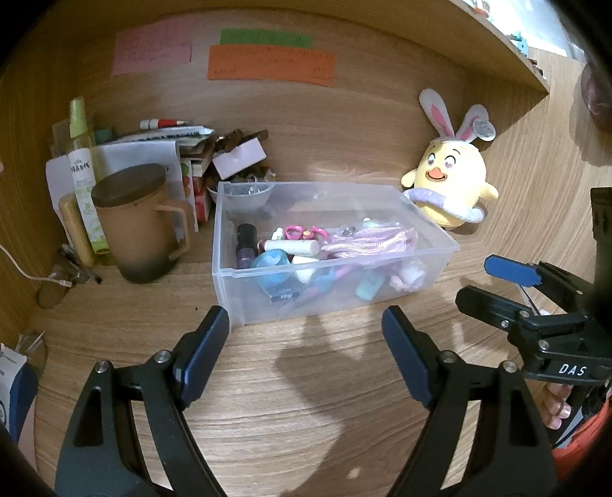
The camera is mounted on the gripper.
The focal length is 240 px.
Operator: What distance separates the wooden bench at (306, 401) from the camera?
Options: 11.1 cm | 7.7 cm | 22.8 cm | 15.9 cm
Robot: 15.9 cm
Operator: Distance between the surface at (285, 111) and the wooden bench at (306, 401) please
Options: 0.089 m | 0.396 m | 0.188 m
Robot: 0.396 m
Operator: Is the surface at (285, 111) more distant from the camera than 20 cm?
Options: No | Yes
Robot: Yes
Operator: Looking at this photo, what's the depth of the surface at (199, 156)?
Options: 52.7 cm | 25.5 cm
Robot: 25.5 cm
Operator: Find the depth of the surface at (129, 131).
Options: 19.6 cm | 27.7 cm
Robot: 27.7 cm
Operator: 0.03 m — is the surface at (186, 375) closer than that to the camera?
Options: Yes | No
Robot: No
